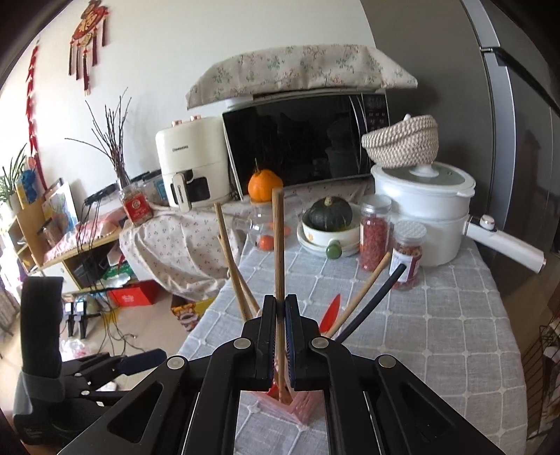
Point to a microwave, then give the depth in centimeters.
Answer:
[301, 140], 50.5 centimeters

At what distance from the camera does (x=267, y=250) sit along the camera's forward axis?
0.54 m

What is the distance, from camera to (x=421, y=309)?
0.981 feet

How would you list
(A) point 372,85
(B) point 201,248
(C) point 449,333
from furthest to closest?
(B) point 201,248 > (A) point 372,85 > (C) point 449,333

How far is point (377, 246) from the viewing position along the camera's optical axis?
0.37 meters

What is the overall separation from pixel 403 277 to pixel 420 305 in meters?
0.06

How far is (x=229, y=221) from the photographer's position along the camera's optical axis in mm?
604

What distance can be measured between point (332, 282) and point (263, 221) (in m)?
0.22

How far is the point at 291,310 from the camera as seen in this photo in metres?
0.10

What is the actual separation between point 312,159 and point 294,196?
0.11m

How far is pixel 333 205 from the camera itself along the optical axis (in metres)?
0.45

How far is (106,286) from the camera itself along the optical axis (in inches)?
28.32

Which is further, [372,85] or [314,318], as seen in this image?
[372,85]

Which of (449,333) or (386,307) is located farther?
(386,307)

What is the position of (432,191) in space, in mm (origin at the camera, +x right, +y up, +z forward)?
(245, 89, 280)

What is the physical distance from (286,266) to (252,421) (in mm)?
324

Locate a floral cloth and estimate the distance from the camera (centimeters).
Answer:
(301, 67), 38.0 centimeters

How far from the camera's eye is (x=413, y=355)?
240 mm

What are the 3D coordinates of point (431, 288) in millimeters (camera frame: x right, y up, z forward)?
(279, -80, 327)
